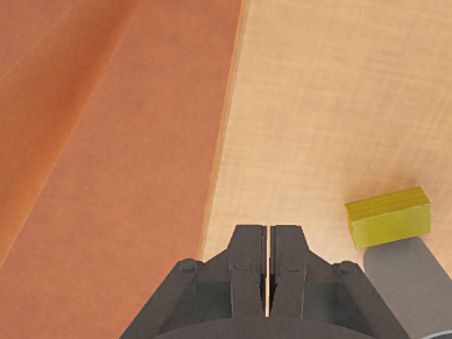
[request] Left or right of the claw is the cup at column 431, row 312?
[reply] right
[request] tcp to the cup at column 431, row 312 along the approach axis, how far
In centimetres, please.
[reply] Roughly 7.3 cm ahead of the tips.
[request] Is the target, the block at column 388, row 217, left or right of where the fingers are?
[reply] right
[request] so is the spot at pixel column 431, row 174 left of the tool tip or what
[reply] Nope.
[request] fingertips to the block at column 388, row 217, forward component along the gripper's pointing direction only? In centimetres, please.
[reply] That'd be 12.5 cm.
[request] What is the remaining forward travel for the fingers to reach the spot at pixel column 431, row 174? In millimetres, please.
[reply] 145 mm forward.
